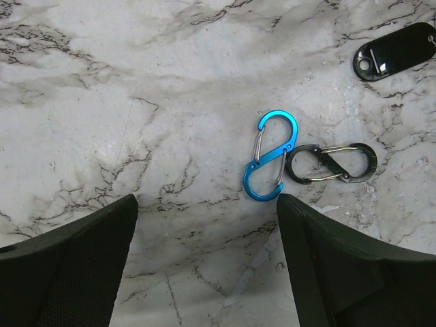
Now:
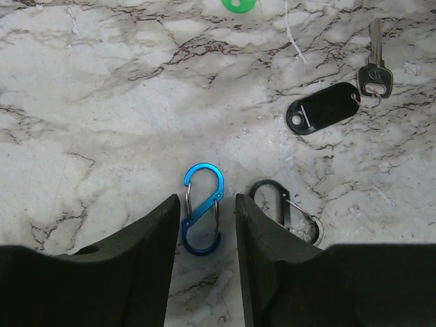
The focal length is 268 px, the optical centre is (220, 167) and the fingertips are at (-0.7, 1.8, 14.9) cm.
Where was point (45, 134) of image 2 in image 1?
[111, 79]
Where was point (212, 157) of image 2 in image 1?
[275, 103]
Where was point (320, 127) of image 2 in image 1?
[390, 73]
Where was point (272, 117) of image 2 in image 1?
[338, 63]
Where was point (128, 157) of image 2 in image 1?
[190, 102]
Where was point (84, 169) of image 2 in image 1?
[148, 113]
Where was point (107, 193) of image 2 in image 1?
[171, 137]
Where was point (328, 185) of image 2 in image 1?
[395, 135]
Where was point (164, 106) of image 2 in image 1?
[226, 50]
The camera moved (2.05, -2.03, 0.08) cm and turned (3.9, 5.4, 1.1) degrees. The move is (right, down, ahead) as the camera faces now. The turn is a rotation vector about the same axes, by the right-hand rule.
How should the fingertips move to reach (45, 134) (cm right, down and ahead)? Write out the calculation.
Same point in image 1: (111, 79)
Lens distortion: small
Without the rotation = (111, 79) rotated by (-3.9, -5.4, -1.1) degrees = (81, 98)
Disparity in x = 81 - 45 = 36 px
Pixels from centre = 81 - 220 = -139 px
Depth = (focal length × move right - pixels from centre × move ahead) / disparity = (268 × 2.05 - (-139) × 0.08) / 36 = (549.4 - (-11.12)) / 36 = 560.52 / 36 = 15.6 cm
Right of the camera = (x - centre x) × depth / focal length = (45 - 220) × 15.6 / 268 = -10.2 cm
Down from the camera = (y - centre y) × depth / focal length = (134 - 167) × 15.6 / 268 = -1.9 cm
From the fingertips = (right, down, depth) - fingertips = (-10.2, -1.9, 15.6) - (-0.7, 1.8, 14.9) = (-9.5, -3.7, 0.7) cm
Between the fingers? no
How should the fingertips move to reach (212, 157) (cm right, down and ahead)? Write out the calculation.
Same point in image 1: (275, 103)
Lens distortion: small
Without the rotation = (275, 103) rotated by (-3.9, -5.4, -1.1) degrees = (248, 122)
Disparity in x = 248 - 212 = 36 px
Pixels from centre = 248 - 220 = 28 px
Depth = (focal length × move right - pixels from centre × move ahead) / disparity = (268 × 2.05 - 28 × 0.08) / 36 = (549.4 - 2.24) / 36 = 547.16 / 36 = 15.2 cm
Right of the camera = (x - centre x) × depth / focal length = (212 - 220) × 15.2 / 268 = -0.5 cm
Down from the camera = (y - centre y) × depth / focal length = (157 - 167) × 15.2 / 268 = -0.6 cm
From the fingertips = (right, down, depth) - fingertips = (-0.5, -0.6, 15.2) - (-0.7, 1.8, 14.9) = (0.2, -2.4, 0.3) cm
Between the fingers? no
